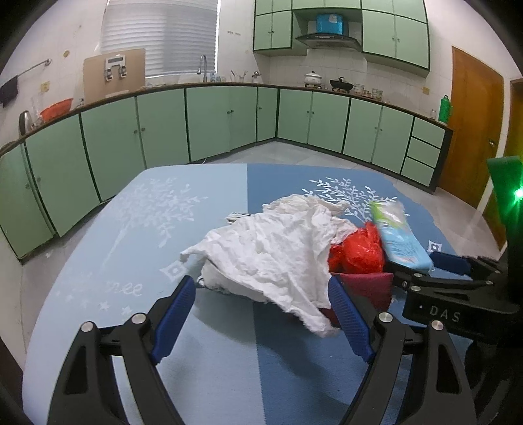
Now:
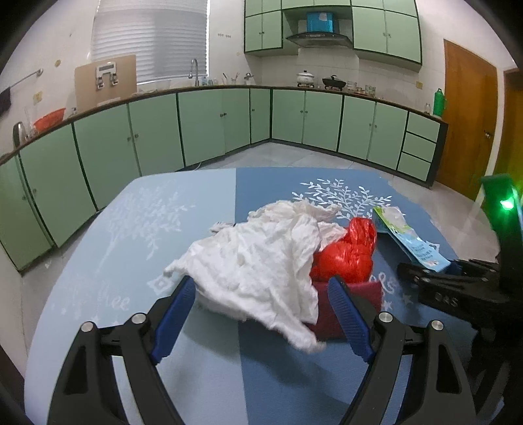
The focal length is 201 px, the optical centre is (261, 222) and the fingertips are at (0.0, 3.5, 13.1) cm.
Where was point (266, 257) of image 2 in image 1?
[284, 245]
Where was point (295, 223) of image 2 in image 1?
[312, 213]
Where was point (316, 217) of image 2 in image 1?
[330, 211]
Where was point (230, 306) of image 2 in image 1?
[250, 289]
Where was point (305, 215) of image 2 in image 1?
[321, 206]
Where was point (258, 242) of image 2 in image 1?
[276, 231]
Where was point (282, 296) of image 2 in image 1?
[299, 282]
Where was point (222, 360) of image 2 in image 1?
[237, 344]
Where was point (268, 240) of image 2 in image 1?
[286, 229]
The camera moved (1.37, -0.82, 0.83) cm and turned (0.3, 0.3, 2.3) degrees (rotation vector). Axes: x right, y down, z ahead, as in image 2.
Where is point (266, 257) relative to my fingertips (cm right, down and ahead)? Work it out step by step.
Match in image 1: (284, 245)
Lens distortion: small
With the camera's turn undone = (284, 245) rotated by (-0.3, -0.3, -2.3) degrees = (284, 245)
Shift in x = 284 - 266 = 18 px
Pixels from centre = 284 - 261 = 23 px
Depth = (focal length * move right - pixels from centre * move ahead) / shift = (201 * 1.37 - 23 * 0.83) / 18 = (275.37 - 19.09) / 18 = 256.28 / 18 = 14.2 cm
Right of the camera = (x - centre x) * depth / focal length = (266 - 261) * 14.2 / 201 = 0.4 cm
Down from the camera = (y - centre y) * depth / focal length = (257 - 222) * 14.2 / 201 = 2.5 cm
Offset = (right, down, depth) - fingertips = (0.4, 2.5, 14.2) - (0.0, 3.5, 13.1) = (0.4, -1.0, 1.1) cm
Would closing now pinch that exact spot? maybe
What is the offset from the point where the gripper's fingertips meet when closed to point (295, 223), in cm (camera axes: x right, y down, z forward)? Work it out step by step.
Match in image 1: (312, 213)
Lens distortion: small
With the camera's turn undone = (312, 213) rotated by (-0.3, -0.3, -2.3) degrees = (310, 212)
Shift in x = 310 - 295 = 15 px
Pixels from centre = 310 - 261 = 49 px
Depth = (focal length * move right - pixels from centre * move ahead) / shift = (201 * 1.37 - 49 * 0.83) / 15 = (275.37 - 40.67) / 15 = 234.7 / 15 = 15.6 cm
Right of the camera = (x - centre x) * depth / focal length = (295 - 261) * 15.6 / 201 = 2.6 cm
Down from the camera = (y - centre y) * depth / focal length = (223 - 222) * 15.6 / 201 = 0.1 cm
Offset = (right, down, depth) - fingertips = (2.6, 0.1, 15.6) - (0.0, 3.5, 13.1) = (2.6, -3.4, 2.5) cm
Would closing now pinch that exact spot? no
